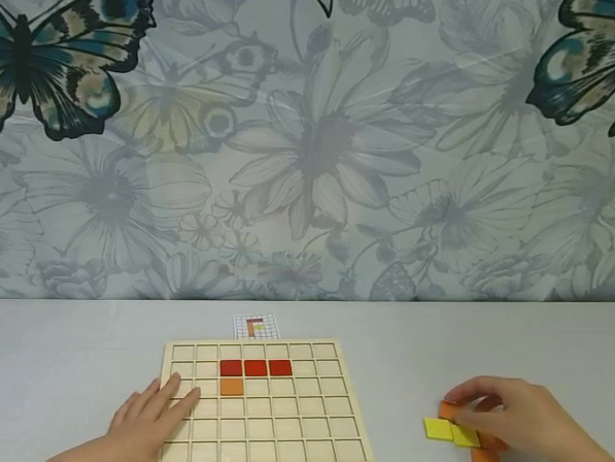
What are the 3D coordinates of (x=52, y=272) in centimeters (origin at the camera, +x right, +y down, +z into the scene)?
(-34.9, 6.0, 61.8)

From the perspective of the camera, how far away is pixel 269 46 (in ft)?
1.640

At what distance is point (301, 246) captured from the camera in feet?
2.090

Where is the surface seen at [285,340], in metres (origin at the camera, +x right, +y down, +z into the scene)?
(-0.027, 0.156, 0.612)

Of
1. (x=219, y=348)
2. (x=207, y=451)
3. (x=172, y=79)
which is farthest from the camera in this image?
(x=219, y=348)

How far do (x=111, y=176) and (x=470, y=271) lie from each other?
0.494 m

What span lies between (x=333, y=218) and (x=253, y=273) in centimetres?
14.3

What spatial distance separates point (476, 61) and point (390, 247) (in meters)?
0.247

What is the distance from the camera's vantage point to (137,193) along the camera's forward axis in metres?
0.582

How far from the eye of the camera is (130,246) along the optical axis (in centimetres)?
62.6

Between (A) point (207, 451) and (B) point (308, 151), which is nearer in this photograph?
(A) point (207, 451)

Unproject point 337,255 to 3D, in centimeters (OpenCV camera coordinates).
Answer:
(4.0, 3.8, 66.7)

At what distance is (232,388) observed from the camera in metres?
0.530

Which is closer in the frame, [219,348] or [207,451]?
[207,451]

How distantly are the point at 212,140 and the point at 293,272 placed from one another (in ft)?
0.754

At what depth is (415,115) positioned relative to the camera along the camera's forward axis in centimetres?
55.4

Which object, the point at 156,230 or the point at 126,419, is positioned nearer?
the point at 126,419

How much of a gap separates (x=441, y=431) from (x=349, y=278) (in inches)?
9.70

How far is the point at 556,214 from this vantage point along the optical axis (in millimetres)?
662

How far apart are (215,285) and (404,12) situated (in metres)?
0.423

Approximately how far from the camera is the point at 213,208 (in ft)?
1.996

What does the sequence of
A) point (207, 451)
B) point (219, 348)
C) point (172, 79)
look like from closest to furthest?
point (207, 451) < point (172, 79) < point (219, 348)

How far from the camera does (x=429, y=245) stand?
66.1cm
